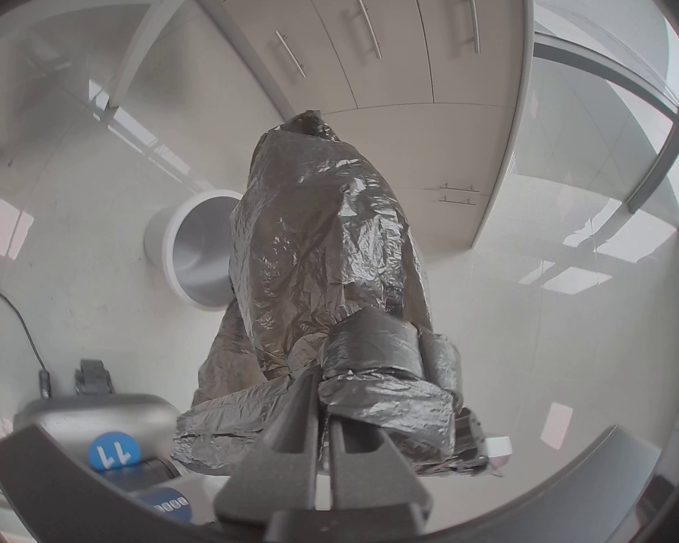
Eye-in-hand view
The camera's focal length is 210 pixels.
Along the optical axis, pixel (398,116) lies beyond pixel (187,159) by 3.6 inches.
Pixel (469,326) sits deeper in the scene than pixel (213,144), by 17.3 inches.
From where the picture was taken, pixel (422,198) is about 33.6 inches away.
